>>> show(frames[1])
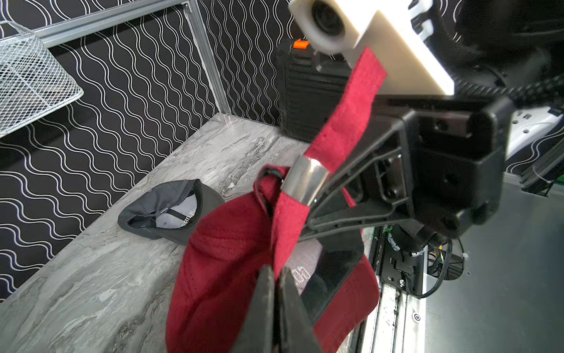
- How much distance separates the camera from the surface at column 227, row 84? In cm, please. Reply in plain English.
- Around 83.7cm.
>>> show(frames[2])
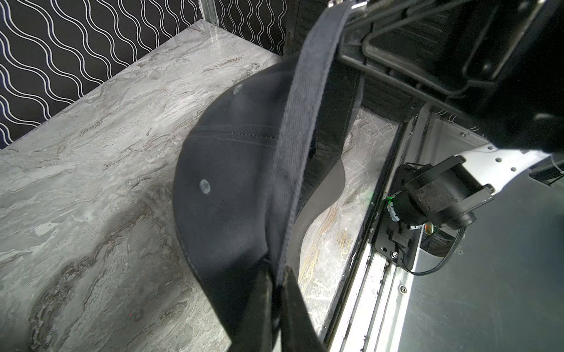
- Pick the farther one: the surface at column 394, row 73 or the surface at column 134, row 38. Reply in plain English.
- The surface at column 134, row 38 lies farther out.
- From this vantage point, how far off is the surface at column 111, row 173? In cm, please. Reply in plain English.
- Close to 39.7cm.
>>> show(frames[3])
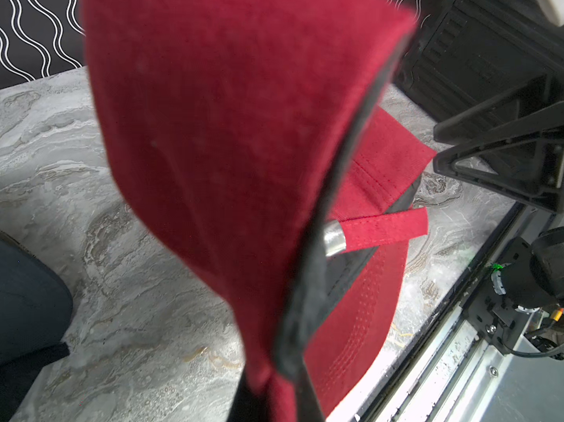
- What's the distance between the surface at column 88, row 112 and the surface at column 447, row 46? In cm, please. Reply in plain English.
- Best guess: 67.6cm.
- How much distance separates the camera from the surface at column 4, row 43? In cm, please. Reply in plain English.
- Depth: 41.9cm.
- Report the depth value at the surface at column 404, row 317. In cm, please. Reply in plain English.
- 38.3cm.
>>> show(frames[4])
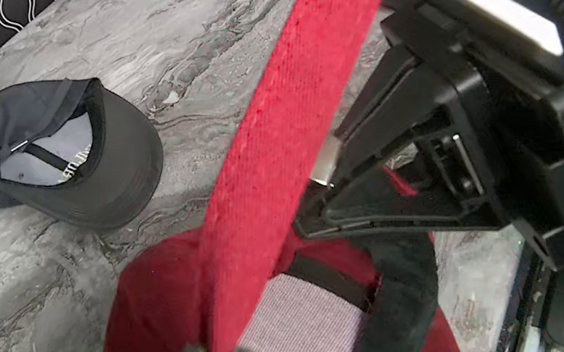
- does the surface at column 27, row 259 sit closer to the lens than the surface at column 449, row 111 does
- No
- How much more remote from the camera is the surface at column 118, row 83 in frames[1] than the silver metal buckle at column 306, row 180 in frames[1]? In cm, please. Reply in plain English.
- My estimate is 46.3cm.
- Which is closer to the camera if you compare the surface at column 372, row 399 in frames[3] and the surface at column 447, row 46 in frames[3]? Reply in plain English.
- That's the surface at column 372, row 399 in frames[3].
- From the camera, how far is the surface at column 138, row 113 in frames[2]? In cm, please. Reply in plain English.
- I'd estimate 47.0cm.
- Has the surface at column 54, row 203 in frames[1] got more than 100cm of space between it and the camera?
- No
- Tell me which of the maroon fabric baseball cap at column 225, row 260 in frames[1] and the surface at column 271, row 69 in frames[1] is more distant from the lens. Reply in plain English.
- I'd go with the surface at column 271, row 69 in frames[1].
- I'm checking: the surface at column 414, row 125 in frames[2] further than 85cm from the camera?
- No
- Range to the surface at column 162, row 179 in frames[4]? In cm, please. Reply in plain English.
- Close to 53.6cm.
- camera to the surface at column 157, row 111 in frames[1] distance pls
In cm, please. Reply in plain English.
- That's 67.3cm.
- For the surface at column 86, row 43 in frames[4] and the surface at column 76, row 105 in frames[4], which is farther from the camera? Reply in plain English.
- The surface at column 86, row 43 in frames[4] is the farther one.
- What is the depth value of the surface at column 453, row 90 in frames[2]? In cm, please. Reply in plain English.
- Estimated at 10.1cm.
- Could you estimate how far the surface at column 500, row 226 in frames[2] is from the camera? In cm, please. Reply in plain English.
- Somewhere near 38.7cm.
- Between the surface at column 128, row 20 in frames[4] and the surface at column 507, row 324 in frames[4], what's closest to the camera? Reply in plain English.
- The surface at column 507, row 324 in frames[4].
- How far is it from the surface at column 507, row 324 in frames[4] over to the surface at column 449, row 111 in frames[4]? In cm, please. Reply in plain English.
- ~31.8cm
